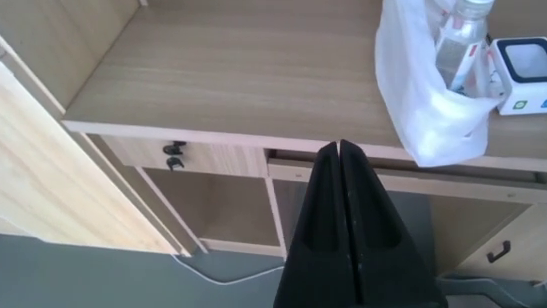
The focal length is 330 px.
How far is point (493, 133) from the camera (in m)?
0.518
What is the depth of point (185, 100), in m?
0.551
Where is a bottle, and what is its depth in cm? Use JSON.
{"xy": [462, 32], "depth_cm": 40.5}
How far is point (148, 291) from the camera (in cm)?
111.0
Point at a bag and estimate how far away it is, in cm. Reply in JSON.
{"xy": [438, 116], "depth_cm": 40.6}
